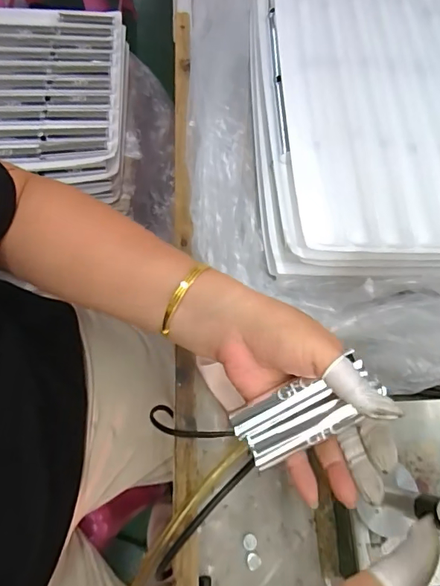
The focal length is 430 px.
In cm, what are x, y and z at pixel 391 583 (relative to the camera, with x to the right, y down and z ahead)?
(8.1, 13.3, 22.5)

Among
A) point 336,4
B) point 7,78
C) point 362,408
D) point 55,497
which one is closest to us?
point 362,408

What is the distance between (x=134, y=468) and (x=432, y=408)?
0.309 m

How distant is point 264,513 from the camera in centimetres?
39.4

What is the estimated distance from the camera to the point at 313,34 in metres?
0.415

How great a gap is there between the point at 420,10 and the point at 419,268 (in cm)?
30.9

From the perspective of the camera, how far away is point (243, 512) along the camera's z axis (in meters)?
0.394

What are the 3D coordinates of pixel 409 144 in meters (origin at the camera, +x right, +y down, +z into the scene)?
(0.183, -0.143, 0.389)

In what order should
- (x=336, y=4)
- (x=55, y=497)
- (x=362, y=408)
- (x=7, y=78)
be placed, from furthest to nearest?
(x=7, y=78), (x=336, y=4), (x=55, y=497), (x=362, y=408)

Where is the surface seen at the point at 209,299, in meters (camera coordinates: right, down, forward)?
(-0.006, 0.002, 0.296)

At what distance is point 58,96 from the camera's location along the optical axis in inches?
24.30

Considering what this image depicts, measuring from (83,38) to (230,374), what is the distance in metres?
0.632

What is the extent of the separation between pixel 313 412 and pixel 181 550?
6.17 inches

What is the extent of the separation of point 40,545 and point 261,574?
0.170 m

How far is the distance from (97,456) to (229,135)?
0.349 m

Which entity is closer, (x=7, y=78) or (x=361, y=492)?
(x=361, y=492)

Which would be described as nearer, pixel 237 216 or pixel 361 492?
pixel 361 492

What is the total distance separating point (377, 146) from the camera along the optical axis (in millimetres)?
386

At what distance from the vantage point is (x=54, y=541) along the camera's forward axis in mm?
381

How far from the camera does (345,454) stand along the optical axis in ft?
0.981

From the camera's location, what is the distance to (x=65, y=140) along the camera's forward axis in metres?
0.596

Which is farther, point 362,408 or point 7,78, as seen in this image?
point 7,78

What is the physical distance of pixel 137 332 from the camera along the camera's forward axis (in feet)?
1.713
